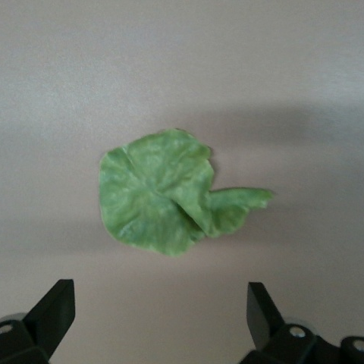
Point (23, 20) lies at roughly 9.1 in from the camera.
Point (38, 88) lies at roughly 9.5 in from the camera.
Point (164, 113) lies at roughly 9.7 in from the camera.
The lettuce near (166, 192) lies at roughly 9.8 in from the camera.
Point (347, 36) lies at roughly 9.0 in from the camera.
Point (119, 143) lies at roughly 9.9 in from the camera.
